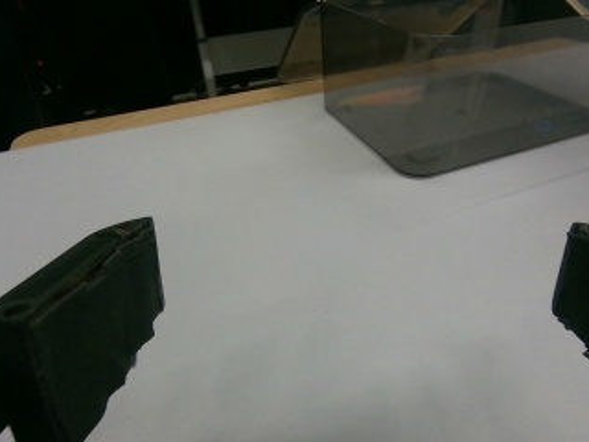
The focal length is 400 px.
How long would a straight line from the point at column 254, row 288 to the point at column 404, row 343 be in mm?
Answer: The distance is about 83mm.
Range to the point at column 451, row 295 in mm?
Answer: It's roughly 204mm from the lens.
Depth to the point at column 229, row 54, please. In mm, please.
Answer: 1698mm or so.
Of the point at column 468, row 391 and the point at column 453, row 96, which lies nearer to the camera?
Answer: The point at column 468, row 391, I think.
